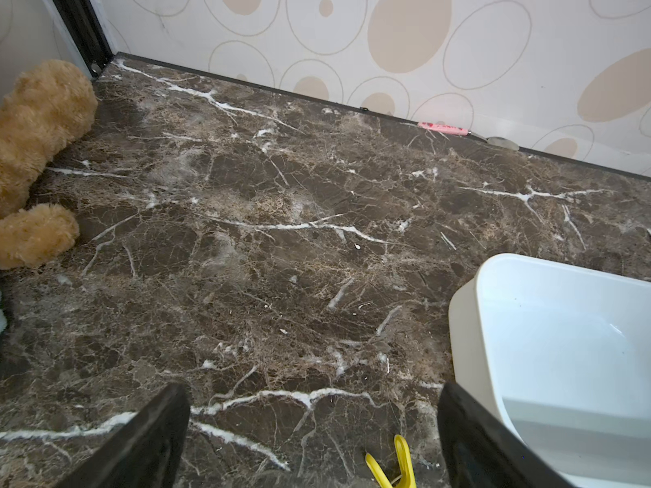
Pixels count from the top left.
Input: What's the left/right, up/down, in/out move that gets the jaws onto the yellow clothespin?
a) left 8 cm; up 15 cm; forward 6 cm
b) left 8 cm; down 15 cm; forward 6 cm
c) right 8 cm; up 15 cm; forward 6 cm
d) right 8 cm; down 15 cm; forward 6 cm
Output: d
